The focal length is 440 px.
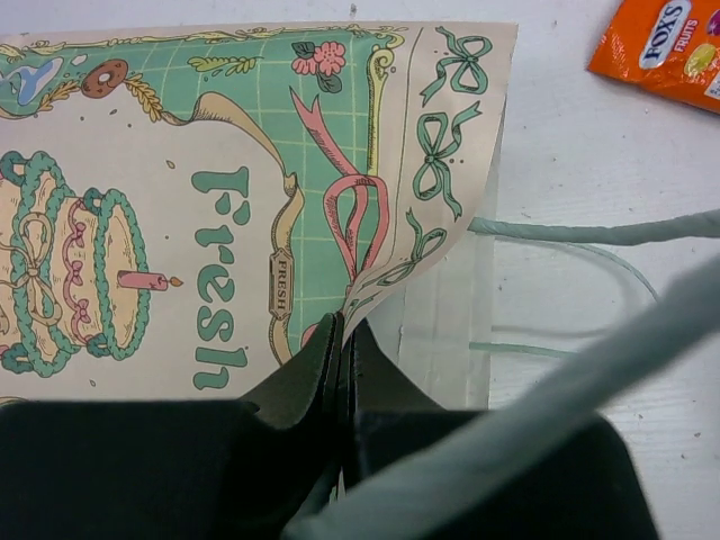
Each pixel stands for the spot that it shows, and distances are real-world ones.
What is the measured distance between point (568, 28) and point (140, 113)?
26.6 cm

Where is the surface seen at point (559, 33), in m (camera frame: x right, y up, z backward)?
(0.127, 0.158, -0.286)

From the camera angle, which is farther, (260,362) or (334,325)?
(260,362)

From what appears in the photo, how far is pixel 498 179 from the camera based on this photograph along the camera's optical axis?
285 millimetres

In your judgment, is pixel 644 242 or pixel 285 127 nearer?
pixel 285 127

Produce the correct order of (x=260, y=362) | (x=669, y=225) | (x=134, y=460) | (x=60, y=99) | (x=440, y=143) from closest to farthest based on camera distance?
1. (x=134, y=460)
2. (x=440, y=143)
3. (x=260, y=362)
4. (x=60, y=99)
5. (x=669, y=225)

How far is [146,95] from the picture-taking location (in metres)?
0.19

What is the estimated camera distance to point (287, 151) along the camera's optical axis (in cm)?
16.9

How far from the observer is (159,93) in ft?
0.61

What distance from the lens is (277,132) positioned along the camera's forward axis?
6.71 inches

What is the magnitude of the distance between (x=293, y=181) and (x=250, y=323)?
58mm

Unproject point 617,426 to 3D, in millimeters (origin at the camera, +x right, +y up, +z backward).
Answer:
(154, -95, -268)

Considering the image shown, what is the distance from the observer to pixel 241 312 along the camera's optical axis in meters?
0.18

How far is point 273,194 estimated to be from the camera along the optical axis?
0.17 metres

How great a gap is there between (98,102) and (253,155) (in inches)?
3.21

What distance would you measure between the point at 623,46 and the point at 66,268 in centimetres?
33.6

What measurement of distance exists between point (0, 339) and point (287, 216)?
0.536 feet

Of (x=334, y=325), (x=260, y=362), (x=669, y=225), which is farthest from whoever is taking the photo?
(x=669, y=225)

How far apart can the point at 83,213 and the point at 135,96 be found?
5.8 cm

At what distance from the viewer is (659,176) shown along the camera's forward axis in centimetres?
27.3

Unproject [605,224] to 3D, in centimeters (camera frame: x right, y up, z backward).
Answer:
(15.1, 3.1, -27.5)

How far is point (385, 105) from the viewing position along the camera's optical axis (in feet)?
0.51

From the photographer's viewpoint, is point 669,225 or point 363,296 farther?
point 669,225
